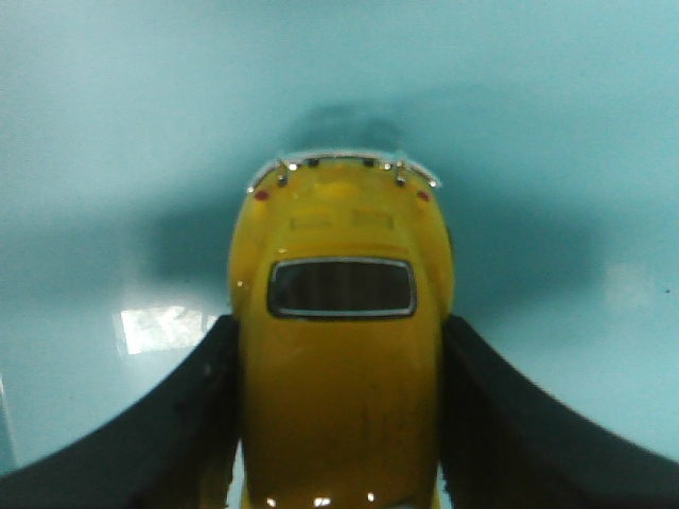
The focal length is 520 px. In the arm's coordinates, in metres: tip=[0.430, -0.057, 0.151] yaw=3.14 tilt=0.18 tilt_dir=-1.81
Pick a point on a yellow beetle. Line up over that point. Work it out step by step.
Yellow beetle: at (340, 351)
Where the gripper would land: (338, 381)
Error right in the picture ≈ -0.002 m
Error up in the picture ≈ 0.017 m
Picture right, in the arm's axes = (cos(yaw), sin(yaw)) = (cos(3.14), sin(3.14)) = (-1.000, 0.002)
Picture up, in the arm's axes = (-sin(yaw), cos(yaw)) = (-0.002, -1.000)
Move = error right × picture right + error up × picture up = -0.002 × (-1.000, 0.002) + 0.017 × (-0.002, -1.000) = (0.002, -0.017) m
Goal = tip + move = (0.430, -0.057) + (0.002, -0.017) = (0.432, -0.074) m
Length of the move = √(0.002² + (-0.017)²) = 0.017 m
Already lined up (within 0.02 m)? 0.017 < 0.02, so yes
